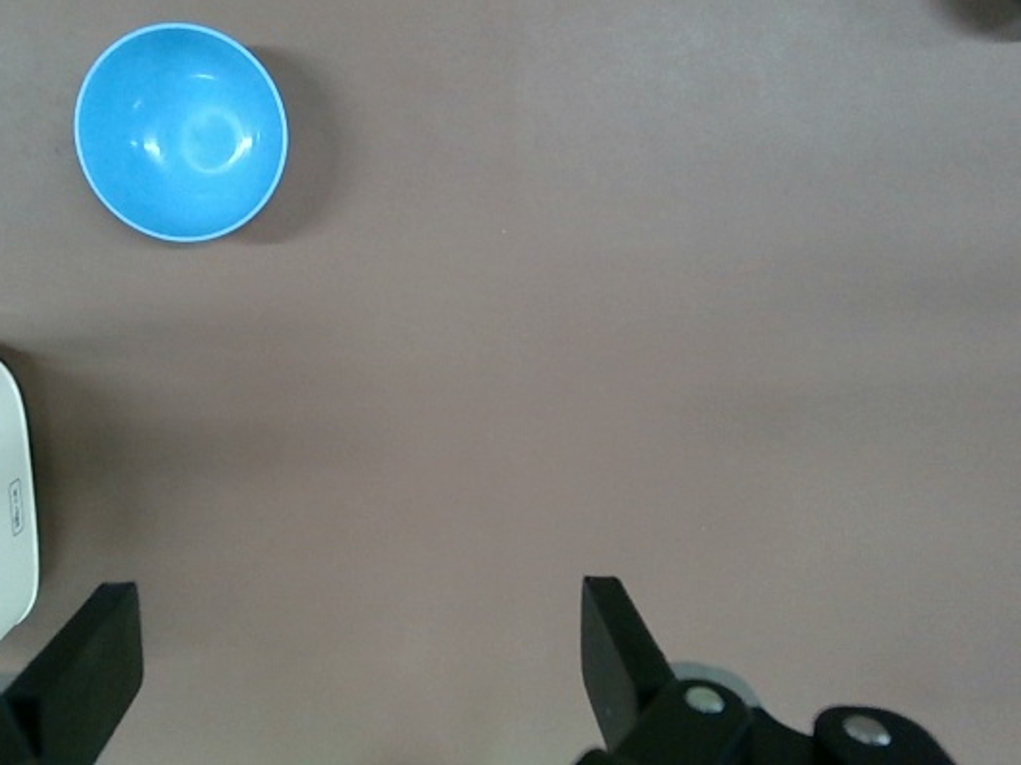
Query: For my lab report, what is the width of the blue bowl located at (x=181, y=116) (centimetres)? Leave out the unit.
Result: 13.2
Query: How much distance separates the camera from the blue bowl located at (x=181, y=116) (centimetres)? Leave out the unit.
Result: 50.9
